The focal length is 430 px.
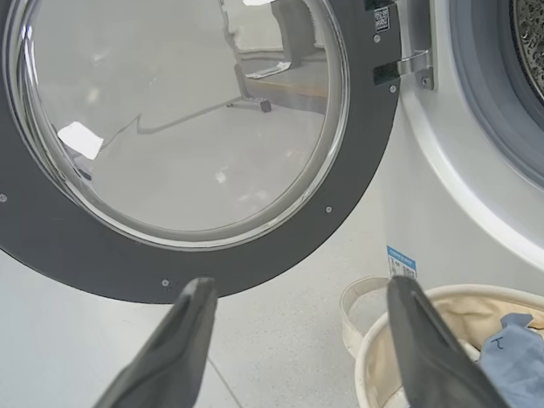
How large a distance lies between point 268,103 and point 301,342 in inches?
19.37

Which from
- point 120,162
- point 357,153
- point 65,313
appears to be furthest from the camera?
point 65,313

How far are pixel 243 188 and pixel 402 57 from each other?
23.5cm

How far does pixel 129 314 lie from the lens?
99.4cm

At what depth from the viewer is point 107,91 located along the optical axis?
408mm

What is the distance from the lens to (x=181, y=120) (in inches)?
17.40

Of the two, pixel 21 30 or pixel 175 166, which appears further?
pixel 175 166

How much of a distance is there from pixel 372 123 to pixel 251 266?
0.729 ft

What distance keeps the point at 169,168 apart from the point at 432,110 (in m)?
0.319

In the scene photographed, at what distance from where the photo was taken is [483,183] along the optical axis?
0.498 meters

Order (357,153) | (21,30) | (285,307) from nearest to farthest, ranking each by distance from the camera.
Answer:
(21,30) → (357,153) → (285,307)

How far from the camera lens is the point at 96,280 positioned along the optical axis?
0.469 m

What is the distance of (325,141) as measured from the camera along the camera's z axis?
1.596 ft

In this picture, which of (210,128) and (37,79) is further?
(210,128)

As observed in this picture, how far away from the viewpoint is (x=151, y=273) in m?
0.485

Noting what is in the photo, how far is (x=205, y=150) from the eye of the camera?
461 mm

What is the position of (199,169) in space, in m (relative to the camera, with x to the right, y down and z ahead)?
(-0.077, -0.036, 0.467)

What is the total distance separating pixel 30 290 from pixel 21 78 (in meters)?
1.003

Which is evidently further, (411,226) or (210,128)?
(411,226)

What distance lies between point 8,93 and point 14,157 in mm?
55

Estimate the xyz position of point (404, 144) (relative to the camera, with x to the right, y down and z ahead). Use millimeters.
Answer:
(177, -79, 567)

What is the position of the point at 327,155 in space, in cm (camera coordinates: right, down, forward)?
(6.4, -5.6, 49.4)

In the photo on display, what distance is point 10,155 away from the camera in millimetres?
392
